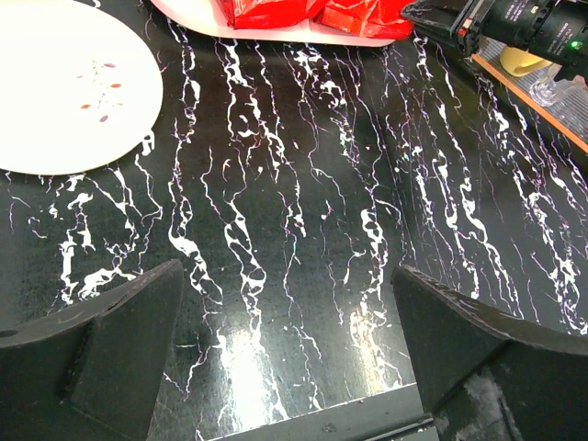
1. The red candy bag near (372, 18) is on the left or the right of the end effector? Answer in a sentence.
The answer is right.
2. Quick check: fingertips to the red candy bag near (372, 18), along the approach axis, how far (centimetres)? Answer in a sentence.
I'd say 42.6 centimeters.
